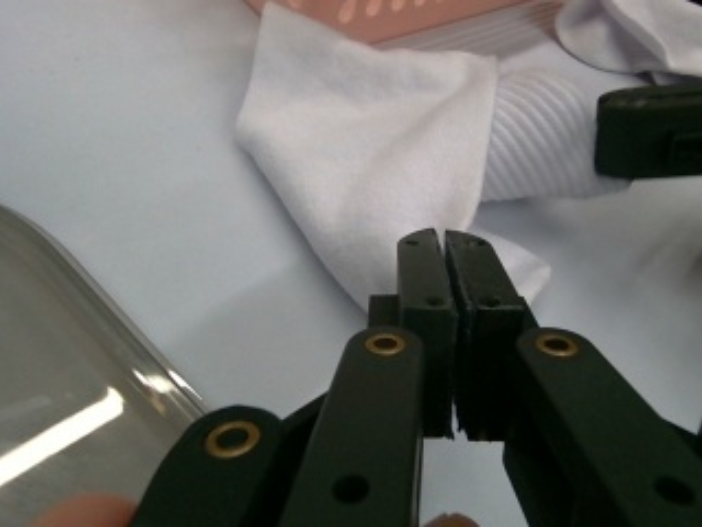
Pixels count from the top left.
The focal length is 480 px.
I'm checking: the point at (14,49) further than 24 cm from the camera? Nope
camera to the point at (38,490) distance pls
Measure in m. Roughly 0.096 m from the viewpoint.
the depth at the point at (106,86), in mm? Approximately 159 mm.
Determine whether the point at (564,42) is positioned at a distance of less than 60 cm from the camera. Yep
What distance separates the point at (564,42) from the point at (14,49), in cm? Best guess: 26.6 cm.
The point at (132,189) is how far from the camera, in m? Depth: 0.141 m.
